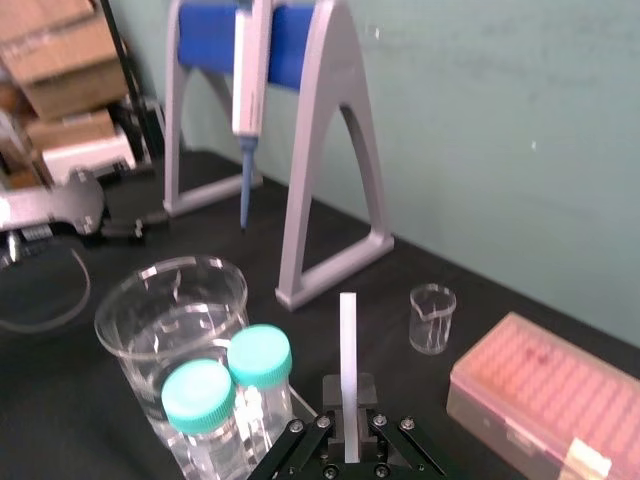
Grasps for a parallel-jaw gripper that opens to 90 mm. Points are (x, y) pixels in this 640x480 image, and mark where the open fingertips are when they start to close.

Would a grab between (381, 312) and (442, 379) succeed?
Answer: No

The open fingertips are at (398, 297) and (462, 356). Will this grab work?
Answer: Yes

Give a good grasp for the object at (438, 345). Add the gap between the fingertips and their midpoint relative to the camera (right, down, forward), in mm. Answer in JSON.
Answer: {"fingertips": [[396, 318], [463, 331]], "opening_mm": 60, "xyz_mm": [96, 72, 360]}

